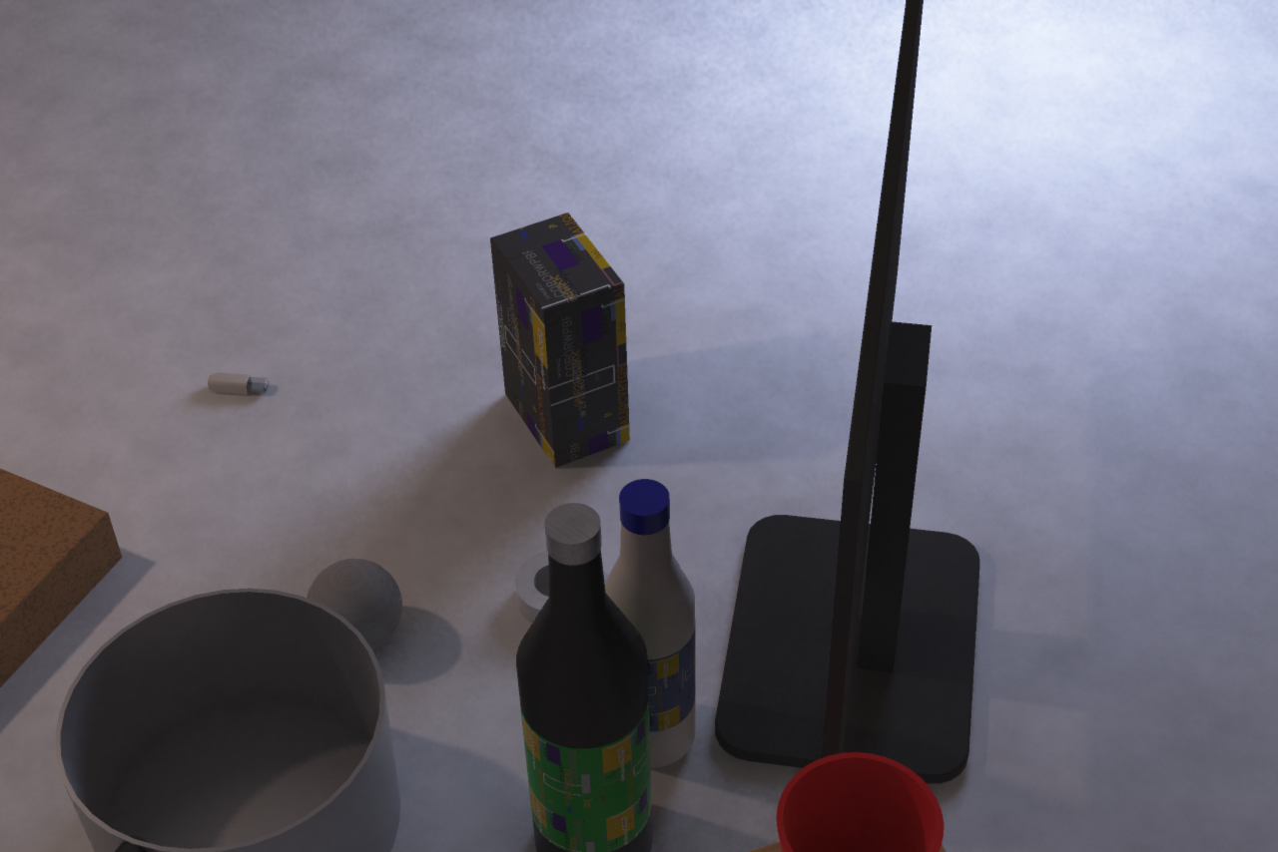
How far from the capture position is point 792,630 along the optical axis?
134.4cm

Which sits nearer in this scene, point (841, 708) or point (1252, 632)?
point (841, 708)

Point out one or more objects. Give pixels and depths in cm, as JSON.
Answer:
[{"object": "bottle", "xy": [658, 615], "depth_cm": 117.4}, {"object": "box", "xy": [562, 338], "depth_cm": 138.9}]

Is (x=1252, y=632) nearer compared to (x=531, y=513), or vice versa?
(x=1252, y=632)

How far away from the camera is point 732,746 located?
1.275 meters

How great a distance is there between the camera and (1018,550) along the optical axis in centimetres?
140.6

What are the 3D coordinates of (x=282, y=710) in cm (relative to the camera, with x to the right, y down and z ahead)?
(-24.4, 19.5, 131.1)

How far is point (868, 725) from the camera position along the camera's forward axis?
1.284 meters

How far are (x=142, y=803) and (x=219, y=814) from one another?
0.174ft

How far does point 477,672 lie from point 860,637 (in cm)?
26.6

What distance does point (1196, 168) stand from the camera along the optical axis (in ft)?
5.668

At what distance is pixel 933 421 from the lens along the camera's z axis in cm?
150.3

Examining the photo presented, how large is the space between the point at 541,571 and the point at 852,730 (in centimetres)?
25.5

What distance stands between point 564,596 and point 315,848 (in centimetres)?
23.8

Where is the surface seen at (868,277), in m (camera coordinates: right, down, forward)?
(0.195, -0.126, 1.629)

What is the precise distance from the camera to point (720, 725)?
4.222 ft

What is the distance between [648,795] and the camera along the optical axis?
1.184 meters

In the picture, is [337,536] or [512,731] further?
[337,536]
